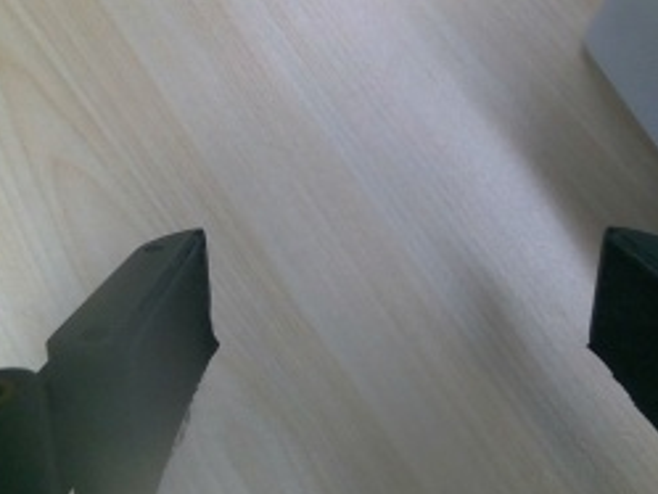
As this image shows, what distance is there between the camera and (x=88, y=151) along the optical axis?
0.175m

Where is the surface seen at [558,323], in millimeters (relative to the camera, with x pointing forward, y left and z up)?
(151, -61, -20)

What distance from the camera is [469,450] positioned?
0.151m

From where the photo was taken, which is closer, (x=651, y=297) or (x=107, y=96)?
(x=651, y=297)

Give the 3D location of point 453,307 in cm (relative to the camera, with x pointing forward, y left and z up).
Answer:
(15.5, -3.4, -1.6)

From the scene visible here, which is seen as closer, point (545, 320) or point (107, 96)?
point (545, 320)

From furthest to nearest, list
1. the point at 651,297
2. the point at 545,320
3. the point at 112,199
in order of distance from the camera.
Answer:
the point at 112,199
the point at 545,320
the point at 651,297

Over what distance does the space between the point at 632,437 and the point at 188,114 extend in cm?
15.1

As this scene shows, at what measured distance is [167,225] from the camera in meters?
0.169

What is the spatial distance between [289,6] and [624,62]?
9.5 centimetres

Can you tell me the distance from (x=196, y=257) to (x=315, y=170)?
75mm

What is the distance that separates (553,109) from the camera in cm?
15.6

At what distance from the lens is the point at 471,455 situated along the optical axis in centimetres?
15.1

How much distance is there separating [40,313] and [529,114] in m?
0.152

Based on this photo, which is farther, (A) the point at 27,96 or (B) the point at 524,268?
(A) the point at 27,96

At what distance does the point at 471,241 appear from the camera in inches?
6.14

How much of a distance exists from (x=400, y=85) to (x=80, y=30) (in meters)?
0.101

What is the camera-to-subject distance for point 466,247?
6.14 inches

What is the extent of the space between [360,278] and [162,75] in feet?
0.281

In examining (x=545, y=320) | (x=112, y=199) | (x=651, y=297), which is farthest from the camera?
(x=112, y=199)

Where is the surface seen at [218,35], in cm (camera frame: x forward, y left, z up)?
(17.2, 3.3, 6.4)

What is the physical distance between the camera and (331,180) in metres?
0.163

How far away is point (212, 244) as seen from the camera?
0.167m
